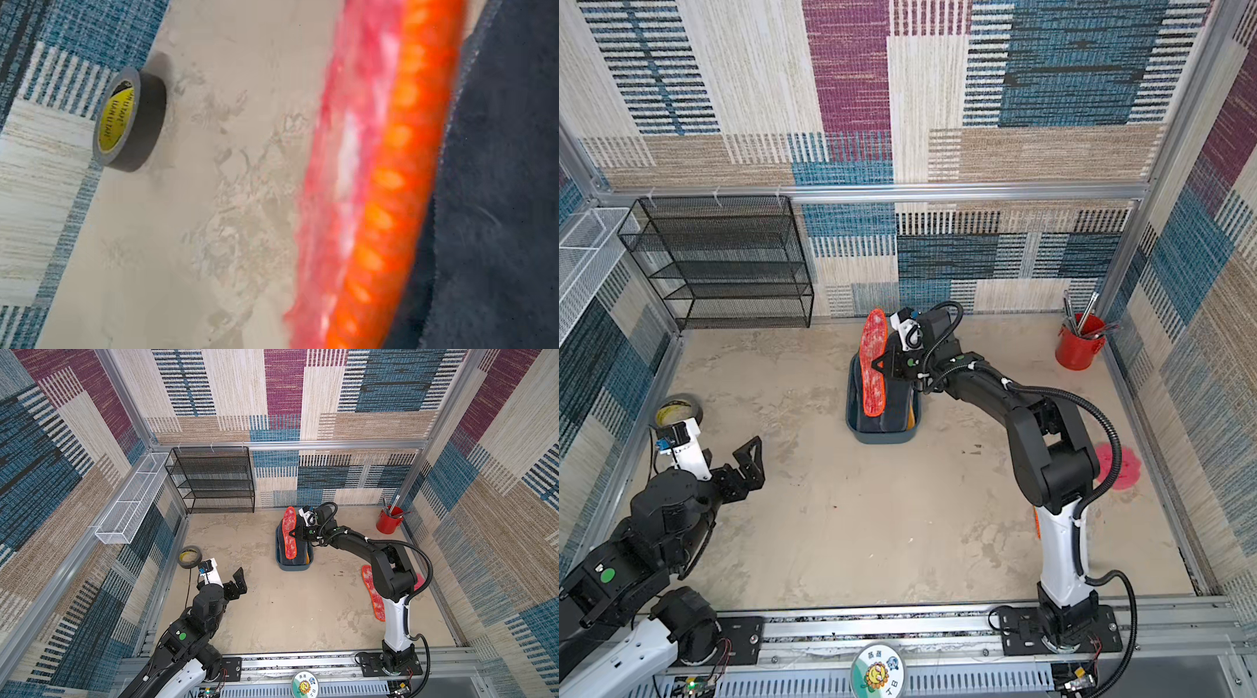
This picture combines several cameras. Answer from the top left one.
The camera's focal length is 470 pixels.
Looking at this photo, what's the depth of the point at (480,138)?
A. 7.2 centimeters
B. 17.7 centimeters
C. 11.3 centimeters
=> B
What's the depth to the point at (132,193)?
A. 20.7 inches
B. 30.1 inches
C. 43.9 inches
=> A
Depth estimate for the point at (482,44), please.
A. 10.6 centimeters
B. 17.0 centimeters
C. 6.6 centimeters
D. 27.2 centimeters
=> B
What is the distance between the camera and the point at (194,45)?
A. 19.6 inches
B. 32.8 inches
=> A
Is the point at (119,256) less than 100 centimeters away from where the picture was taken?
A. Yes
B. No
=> A
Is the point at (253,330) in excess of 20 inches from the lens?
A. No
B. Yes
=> A
